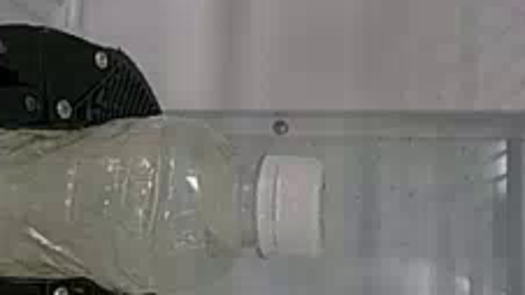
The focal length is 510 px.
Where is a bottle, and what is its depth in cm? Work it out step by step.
Location: (119, 203)
Edge pixels: (113, 121), (113, 291)
Span in pixels = 291 - 121 = 170 px
Real span ≈ 4.8 cm
Distance = focal length · real span / span in pixels = 510 · 4.8 / 170 = 14.4 cm
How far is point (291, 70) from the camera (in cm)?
28.9
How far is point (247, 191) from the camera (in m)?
0.14
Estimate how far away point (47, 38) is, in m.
0.13
